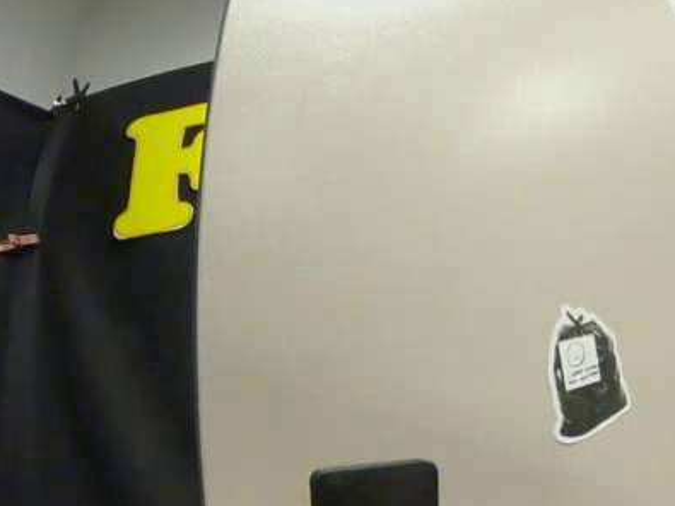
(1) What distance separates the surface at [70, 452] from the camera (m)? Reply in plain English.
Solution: The distance between the lens and the surface at [70, 452] is 0.841 metres.
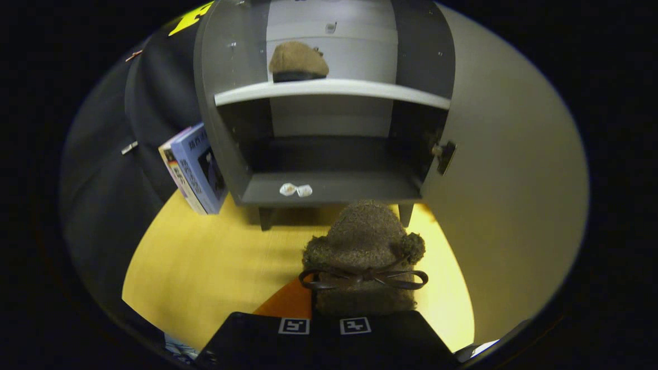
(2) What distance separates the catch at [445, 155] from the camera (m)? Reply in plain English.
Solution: The distance between the lens and the catch at [445, 155] is 0.236 metres.
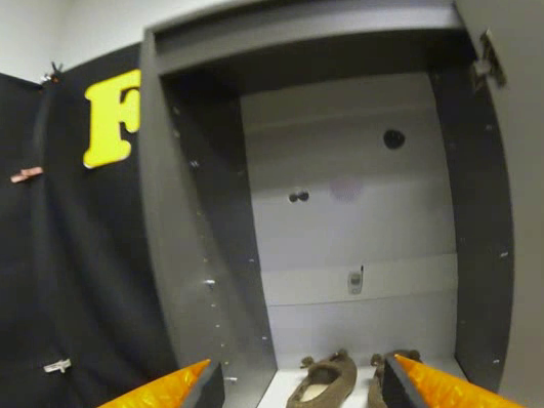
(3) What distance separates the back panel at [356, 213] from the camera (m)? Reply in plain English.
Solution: The distance between the lens and the back panel at [356, 213] is 0.534 metres.
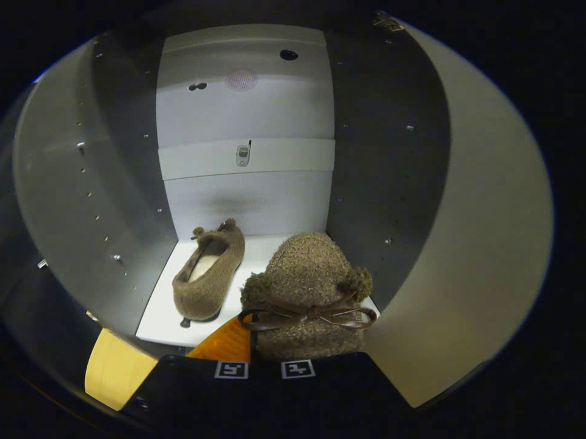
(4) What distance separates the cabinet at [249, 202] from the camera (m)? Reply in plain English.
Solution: The distance between the lens and the cabinet at [249, 202] is 0.381 metres.
